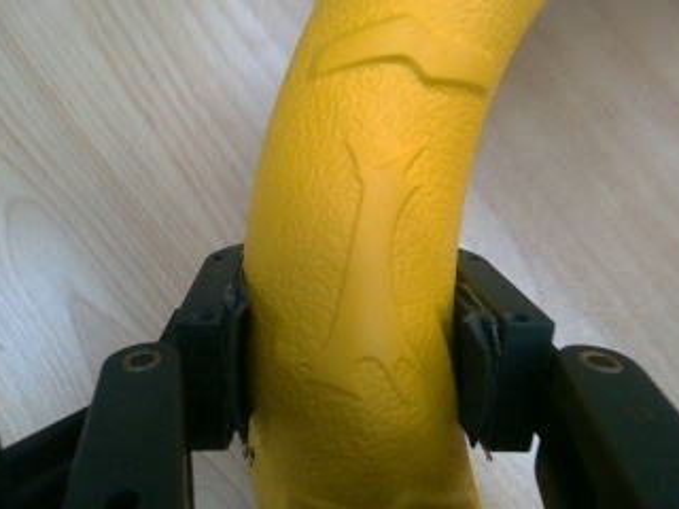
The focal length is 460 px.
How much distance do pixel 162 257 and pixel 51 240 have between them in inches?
1.63

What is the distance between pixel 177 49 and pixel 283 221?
12.9 centimetres

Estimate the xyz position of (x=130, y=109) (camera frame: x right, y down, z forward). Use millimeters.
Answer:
(-77, -54, 164)

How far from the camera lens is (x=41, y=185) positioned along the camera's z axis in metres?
0.159

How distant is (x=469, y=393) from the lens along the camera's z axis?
0.078 meters

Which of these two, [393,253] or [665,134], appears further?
[665,134]

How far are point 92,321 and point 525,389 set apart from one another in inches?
5.47

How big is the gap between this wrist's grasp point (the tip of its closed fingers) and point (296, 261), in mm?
41

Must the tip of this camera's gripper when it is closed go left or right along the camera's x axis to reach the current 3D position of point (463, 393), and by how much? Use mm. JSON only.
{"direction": "right", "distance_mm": 21}

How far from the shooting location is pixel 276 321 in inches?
2.97

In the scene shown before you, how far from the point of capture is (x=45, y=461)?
0.198ft

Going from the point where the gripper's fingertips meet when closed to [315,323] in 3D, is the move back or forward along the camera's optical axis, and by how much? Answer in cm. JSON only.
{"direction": "back", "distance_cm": 4.0}

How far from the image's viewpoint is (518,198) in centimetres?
16.0

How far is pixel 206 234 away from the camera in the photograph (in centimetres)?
15.8

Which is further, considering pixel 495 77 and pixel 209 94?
pixel 209 94

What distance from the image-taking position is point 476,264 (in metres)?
0.094

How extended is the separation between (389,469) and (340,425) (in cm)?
1.0

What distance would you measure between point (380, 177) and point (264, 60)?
0.390ft

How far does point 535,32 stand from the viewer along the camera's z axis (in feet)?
0.552

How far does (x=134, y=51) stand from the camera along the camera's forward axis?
0.549 feet

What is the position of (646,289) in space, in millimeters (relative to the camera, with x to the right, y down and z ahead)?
(99, 11, 157)

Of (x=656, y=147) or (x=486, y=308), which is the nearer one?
(x=486, y=308)

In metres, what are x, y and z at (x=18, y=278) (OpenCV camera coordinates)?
(-0.114, 0.009, 0.155)

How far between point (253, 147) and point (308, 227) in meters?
0.100

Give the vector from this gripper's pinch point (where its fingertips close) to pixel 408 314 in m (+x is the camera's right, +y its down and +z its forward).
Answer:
(0.011, 0.003, -0.039)
